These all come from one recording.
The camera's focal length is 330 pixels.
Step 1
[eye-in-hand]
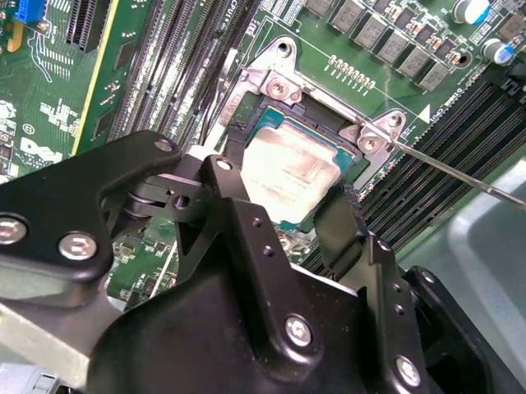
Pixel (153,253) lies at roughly 19.2 centimeters from the camera.
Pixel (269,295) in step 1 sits 6.5 centimeters from the camera.
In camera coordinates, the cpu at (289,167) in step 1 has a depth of 14.5 centimeters.
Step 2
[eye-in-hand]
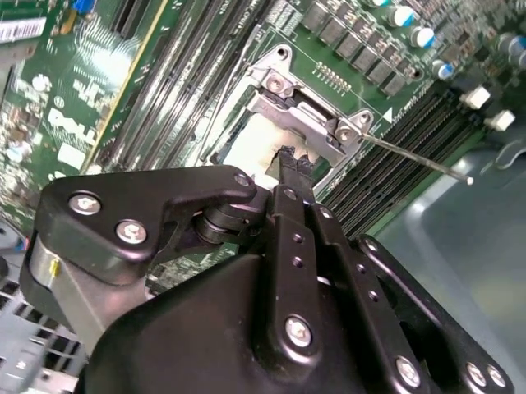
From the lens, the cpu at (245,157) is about 18.0 centimeters away.
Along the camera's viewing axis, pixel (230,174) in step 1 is 10.4 centimeters out.
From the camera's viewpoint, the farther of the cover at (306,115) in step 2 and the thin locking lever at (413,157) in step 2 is the cover.
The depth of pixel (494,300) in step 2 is 13.9 centimeters.
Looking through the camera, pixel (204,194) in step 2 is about 9.7 centimeters away.
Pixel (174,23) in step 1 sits 11.8 centimeters from the camera.
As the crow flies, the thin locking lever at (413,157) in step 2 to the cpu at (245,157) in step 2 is 8.4 centimeters.
